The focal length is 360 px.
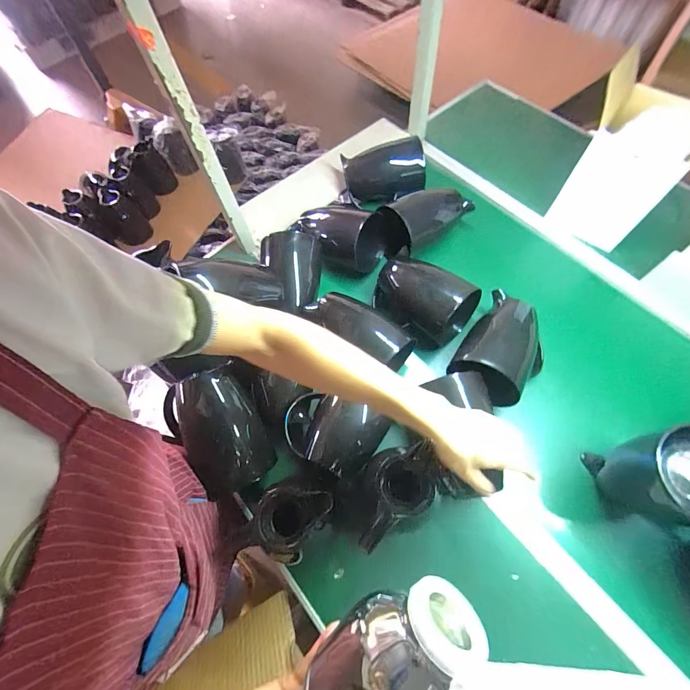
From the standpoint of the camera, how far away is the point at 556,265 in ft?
2.522

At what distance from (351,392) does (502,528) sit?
1.323ft

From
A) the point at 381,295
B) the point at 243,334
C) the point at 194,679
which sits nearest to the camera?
the point at 243,334

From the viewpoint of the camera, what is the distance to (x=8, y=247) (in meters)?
0.182

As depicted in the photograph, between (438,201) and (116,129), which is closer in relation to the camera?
(438,201)

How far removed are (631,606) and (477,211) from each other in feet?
2.522

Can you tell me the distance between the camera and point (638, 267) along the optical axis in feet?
2.453

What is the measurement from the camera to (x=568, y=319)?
2.581 feet

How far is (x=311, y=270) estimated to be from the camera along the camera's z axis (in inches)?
32.32

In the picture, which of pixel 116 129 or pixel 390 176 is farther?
pixel 116 129

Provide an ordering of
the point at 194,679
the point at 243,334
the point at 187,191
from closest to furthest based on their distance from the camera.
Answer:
the point at 243,334 < the point at 194,679 < the point at 187,191

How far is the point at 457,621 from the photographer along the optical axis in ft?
0.823

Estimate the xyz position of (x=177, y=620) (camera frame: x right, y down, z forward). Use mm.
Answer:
(-204, 337, 434)

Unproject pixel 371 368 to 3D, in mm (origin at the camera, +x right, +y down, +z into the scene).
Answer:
(30, 26, 399)

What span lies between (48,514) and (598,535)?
741mm

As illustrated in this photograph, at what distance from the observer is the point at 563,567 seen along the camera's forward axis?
1.904 ft

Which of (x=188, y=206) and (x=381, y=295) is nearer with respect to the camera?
(x=381, y=295)

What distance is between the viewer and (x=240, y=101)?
184.2cm

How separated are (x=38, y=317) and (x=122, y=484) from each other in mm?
134

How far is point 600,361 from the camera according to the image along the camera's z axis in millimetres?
775

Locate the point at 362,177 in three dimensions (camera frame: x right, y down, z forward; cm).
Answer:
(4.4, -42.2, 89.4)

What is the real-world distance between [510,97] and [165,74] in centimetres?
88.9

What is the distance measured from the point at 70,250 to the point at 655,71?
184.7cm
